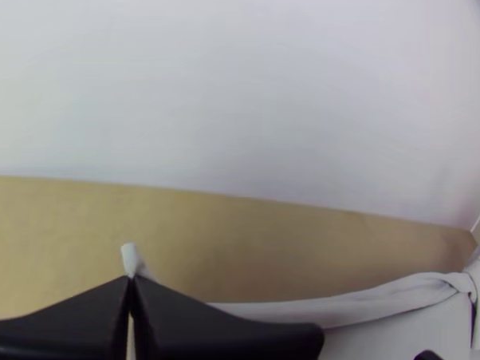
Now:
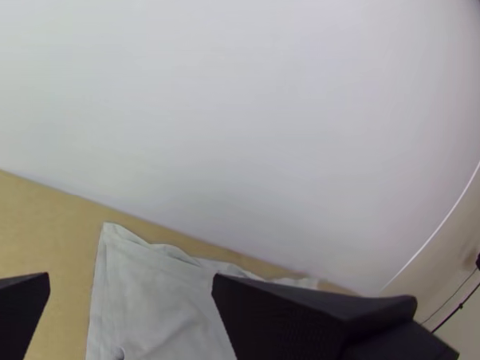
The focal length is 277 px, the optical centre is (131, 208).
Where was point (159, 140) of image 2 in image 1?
[205, 39]
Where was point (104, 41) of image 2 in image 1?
out of view
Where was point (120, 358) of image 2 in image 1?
out of view
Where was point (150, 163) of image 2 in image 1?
[200, 85]
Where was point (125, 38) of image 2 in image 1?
out of view
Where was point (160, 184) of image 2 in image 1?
[228, 122]
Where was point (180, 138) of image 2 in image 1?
[239, 27]
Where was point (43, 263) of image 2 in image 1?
hidden
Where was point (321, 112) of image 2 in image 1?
out of view
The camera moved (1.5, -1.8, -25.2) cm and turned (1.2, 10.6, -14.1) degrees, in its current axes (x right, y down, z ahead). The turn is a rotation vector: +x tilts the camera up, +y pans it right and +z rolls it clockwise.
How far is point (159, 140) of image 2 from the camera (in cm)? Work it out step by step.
In image 1: (205, 39)
Lens distortion: too large to triangulate
Estimated depth ≈ 49.1 cm
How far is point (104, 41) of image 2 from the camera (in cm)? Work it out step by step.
In image 1: out of view, so can't triangulate
Estimated depth ≈ 38.6 cm
